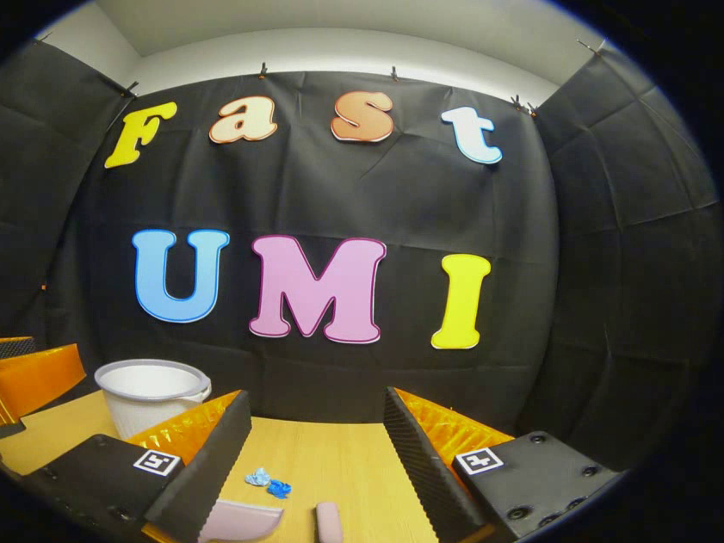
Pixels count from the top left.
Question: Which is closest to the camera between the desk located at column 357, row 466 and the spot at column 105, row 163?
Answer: the desk located at column 357, row 466

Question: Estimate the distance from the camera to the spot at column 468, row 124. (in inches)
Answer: 33.3 inches

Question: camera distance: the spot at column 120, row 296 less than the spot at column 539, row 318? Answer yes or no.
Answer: yes

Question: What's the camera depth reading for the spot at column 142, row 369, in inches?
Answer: 15.4 inches

